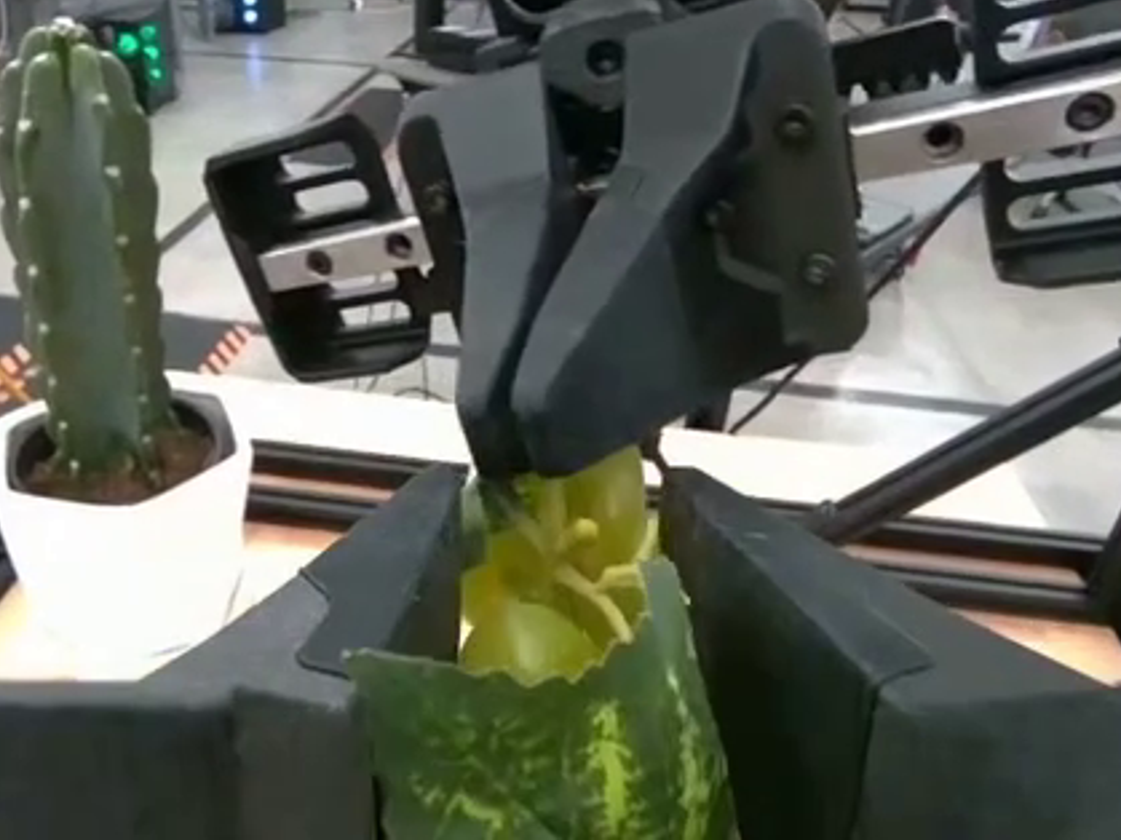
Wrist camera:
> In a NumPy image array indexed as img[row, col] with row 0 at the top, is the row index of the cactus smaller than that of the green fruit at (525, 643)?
yes
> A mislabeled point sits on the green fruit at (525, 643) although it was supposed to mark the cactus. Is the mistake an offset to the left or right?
right
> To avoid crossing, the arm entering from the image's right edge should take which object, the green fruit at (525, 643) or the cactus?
the green fruit
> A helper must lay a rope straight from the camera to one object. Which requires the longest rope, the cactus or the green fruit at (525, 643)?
the cactus
